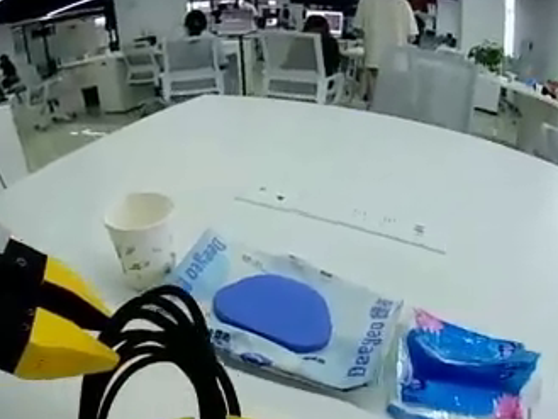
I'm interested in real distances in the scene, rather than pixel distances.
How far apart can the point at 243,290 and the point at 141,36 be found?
19.491 feet

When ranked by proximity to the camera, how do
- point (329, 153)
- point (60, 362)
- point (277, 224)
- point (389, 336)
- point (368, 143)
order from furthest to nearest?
point (368, 143)
point (329, 153)
point (277, 224)
point (389, 336)
point (60, 362)

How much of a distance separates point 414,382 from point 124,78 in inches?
173.07

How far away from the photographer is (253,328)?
28.7 centimetres

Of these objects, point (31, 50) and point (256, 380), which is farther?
point (31, 50)

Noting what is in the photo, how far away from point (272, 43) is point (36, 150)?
2.610 metres

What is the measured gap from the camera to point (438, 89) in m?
1.384

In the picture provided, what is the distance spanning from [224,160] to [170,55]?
2.661 metres

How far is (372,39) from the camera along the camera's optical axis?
2.397 meters

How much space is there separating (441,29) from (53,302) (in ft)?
20.609

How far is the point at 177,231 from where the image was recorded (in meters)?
0.431

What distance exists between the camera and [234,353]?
0.854 feet

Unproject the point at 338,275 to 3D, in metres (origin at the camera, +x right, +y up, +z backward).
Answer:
(0.063, -0.067, -0.368)

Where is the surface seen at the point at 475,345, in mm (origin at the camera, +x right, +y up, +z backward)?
(192, -116, -283)

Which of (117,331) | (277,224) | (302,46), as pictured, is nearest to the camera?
(117,331)

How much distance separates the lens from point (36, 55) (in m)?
4.340

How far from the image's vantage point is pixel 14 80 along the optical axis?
402.9cm

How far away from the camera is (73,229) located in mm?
431

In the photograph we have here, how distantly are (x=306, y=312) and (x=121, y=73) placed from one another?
4.295 meters

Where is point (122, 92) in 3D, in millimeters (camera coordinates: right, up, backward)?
(-1794, 1469, -3867)

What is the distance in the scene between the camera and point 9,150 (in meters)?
1.627

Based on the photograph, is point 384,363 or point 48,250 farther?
point 48,250

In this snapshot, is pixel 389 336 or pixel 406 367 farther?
pixel 389 336
